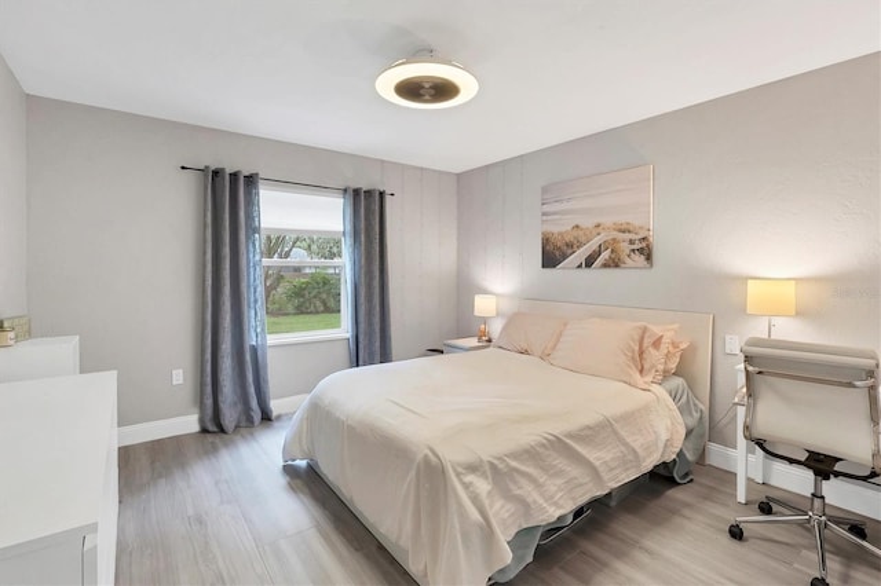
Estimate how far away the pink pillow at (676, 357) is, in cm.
281.1
